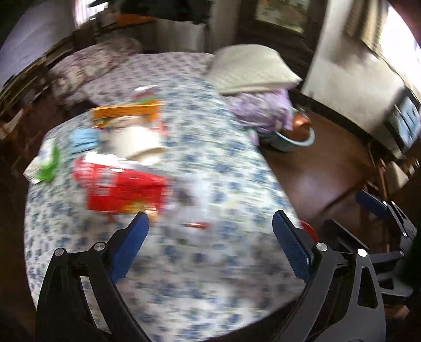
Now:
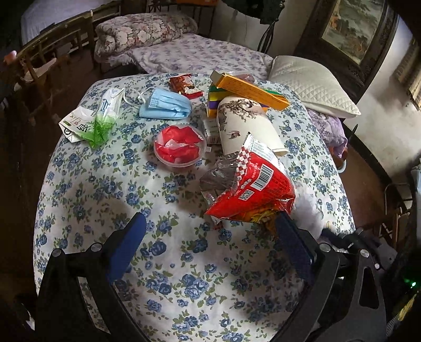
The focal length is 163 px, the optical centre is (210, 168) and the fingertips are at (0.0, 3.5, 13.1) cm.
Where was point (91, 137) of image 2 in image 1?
[43, 177]
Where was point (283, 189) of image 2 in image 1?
[140, 182]
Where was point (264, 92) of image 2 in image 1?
[130, 107]
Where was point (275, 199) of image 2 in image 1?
[137, 191]
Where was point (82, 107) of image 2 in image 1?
[37, 157]
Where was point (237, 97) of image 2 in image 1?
[115, 118]
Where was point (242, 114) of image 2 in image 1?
[115, 131]
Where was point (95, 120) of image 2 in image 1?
[42, 165]
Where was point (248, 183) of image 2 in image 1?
[94, 183]
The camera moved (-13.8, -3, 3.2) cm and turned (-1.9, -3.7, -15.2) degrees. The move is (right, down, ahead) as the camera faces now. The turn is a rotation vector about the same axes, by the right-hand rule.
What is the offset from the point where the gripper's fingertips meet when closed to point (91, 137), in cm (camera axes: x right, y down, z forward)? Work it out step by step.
Same point in image 1: (43, 177)
Lens distortion: too large to triangulate
Estimated depth ≈ 16.2 cm
Right of the camera ≈ -15.1 cm
Down from the camera ≈ -3.9 cm
From the fingertips = (right, down, depth) - fingertips = (-15.1, -3.9, 16.2) - (0.0, 3.5, 13.1) = (-15.1, -7.4, 3.1) cm
Between the fingers? no
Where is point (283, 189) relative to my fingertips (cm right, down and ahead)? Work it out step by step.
Same point in image 1: (140, 182)
Lens distortion: too large to triangulate
Estimated depth ≈ 13.6 cm
Right of the camera ≈ 6.6 cm
Down from the camera ≈ 1.9 cm
From the fingertips = (right, down, depth) - fingertips = (6.6, 1.9, 13.6) - (0.0, 3.5, 13.1) = (6.6, -1.6, 0.5) cm
Between the fingers? no
